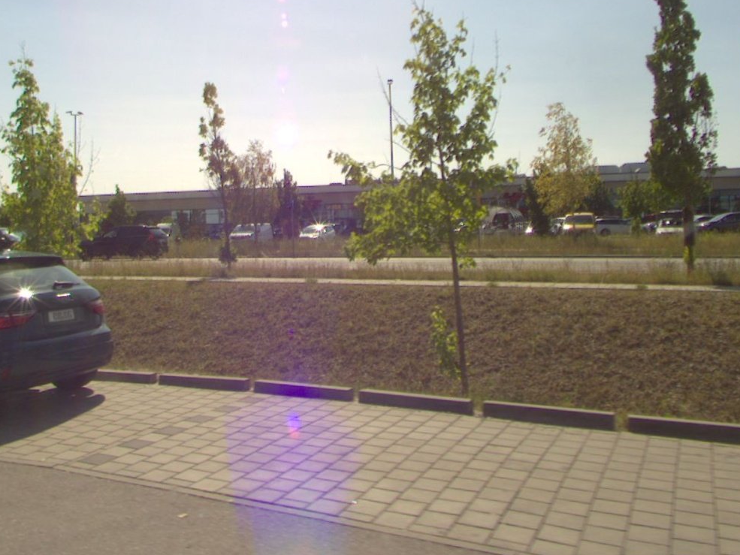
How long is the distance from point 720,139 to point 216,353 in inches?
478

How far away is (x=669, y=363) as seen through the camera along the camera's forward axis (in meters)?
12.3

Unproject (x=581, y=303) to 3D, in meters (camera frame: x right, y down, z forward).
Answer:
(3.80, 0.42, 14.06)

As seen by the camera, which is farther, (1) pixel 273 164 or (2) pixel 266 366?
(1) pixel 273 164

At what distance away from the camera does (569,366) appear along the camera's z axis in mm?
12605

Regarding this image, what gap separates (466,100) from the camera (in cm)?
1087

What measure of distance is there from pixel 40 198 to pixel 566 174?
3021 centimetres

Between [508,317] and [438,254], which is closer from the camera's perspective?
[438,254]

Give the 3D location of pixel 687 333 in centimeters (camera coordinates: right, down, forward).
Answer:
(509, 85, 1277)

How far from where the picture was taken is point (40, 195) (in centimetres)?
1269

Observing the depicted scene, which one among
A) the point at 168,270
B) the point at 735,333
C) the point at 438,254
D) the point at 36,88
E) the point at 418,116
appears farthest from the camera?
the point at 168,270

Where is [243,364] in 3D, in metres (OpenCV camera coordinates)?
(-2.41, 1.59, 13.95)

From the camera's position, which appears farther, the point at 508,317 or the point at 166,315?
the point at 166,315

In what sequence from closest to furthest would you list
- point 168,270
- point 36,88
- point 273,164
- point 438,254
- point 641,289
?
point 438,254 < point 36,88 < point 641,289 < point 168,270 < point 273,164

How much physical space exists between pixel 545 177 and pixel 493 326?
25374mm

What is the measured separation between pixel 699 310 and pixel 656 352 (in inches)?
53.4

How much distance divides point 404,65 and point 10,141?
7.70m

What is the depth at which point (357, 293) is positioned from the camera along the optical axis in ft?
51.5

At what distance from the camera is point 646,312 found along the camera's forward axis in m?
13.4

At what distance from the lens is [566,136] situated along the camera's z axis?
126ft

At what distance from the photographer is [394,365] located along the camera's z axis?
13381 millimetres

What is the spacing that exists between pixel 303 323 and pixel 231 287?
2.73 m

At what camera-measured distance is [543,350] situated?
13092mm
